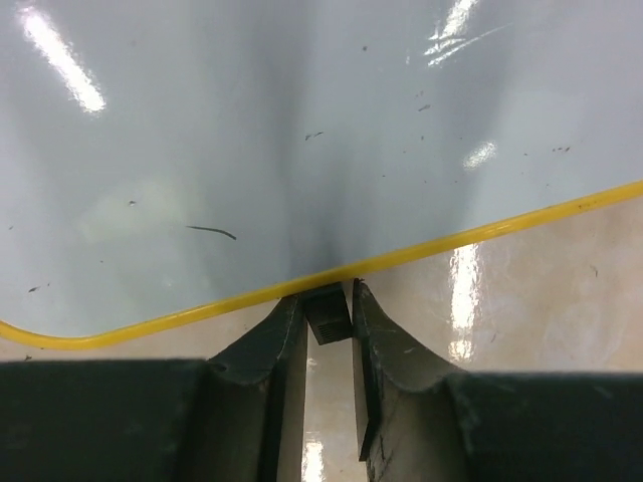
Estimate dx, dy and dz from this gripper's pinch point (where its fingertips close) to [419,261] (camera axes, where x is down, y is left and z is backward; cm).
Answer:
(-1.2, -3.4, 0.0)

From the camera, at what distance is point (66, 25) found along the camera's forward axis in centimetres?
13.5

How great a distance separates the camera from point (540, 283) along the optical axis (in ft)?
0.496

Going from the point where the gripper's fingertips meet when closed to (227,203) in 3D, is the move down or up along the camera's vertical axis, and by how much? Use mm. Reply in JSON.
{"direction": "up", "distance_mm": 33}

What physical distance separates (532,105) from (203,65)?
0.118m

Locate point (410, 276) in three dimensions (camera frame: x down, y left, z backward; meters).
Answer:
(0.013, -0.032, -0.151)

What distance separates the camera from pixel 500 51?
136mm

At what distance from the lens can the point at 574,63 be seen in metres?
0.137

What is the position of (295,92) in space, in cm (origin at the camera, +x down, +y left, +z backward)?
(-5.3, 1.1, -13.9)

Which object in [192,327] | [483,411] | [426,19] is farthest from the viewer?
[192,327]

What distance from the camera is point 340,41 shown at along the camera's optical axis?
136mm

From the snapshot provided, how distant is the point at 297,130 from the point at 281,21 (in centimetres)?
3.7

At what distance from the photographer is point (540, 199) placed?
0.145 metres

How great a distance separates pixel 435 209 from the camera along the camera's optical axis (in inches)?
5.75

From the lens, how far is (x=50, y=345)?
155 mm

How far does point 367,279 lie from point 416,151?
51 millimetres

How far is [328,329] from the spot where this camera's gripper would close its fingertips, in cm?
1.4

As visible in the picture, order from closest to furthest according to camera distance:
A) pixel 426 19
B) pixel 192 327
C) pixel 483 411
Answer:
pixel 483 411 < pixel 426 19 < pixel 192 327

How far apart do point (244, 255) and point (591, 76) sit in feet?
0.462

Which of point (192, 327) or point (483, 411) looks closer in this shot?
point (483, 411)

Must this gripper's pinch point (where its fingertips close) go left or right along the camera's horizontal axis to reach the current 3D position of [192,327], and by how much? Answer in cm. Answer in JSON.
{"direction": "left", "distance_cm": 5.4}

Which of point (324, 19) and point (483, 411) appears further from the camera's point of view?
point (324, 19)

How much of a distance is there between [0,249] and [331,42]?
146mm

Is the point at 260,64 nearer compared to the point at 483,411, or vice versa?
the point at 483,411

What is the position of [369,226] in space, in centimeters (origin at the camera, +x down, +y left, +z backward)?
(-0.6, -1.6, -14.7)

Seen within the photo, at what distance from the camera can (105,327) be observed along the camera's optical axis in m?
0.154

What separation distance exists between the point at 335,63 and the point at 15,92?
0.375 ft
